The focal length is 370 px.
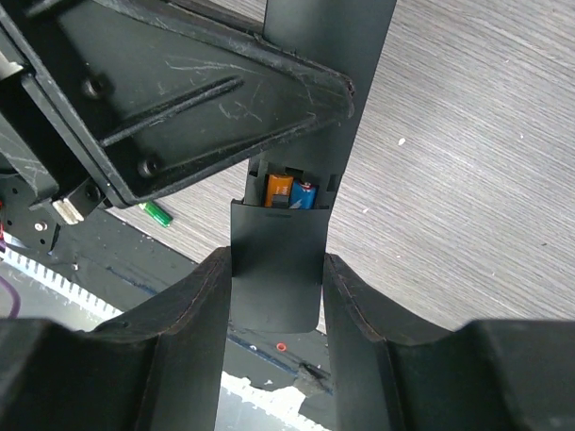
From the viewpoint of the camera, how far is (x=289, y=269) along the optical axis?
0.145 metres

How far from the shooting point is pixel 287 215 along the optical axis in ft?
0.453

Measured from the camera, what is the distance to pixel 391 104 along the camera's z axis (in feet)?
0.881

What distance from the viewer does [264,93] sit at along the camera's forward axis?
4.53 inches

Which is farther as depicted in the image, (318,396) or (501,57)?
(318,396)

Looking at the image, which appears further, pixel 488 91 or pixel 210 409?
pixel 488 91

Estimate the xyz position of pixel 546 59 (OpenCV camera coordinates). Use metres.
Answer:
(0.169, -0.102, 0.239)

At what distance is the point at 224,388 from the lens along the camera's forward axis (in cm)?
40.7

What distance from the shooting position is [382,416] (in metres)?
0.064

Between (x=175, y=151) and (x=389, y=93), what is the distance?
0.625 feet

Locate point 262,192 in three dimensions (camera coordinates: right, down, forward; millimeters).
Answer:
(-10, -9, 146)

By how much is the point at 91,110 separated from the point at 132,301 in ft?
1.051

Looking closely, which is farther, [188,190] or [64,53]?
[188,190]

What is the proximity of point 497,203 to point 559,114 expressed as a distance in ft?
0.233

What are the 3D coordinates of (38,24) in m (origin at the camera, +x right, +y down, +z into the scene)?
(-0.069, -0.053, 0.100)

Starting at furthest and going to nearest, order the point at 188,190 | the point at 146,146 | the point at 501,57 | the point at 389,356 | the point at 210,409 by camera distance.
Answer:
the point at 188,190 > the point at 501,57 > the point at 146,146 > the point at 210,409 > the point at 389,356

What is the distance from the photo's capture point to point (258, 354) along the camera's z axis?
1.246 ft

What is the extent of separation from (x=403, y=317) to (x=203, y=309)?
0.151ft

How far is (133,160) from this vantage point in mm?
124

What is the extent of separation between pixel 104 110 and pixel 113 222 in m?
0.268

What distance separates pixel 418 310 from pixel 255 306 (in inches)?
8.79

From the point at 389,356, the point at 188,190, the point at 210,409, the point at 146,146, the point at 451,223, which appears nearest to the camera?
the point at 389,356

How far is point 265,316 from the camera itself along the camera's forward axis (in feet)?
0.496
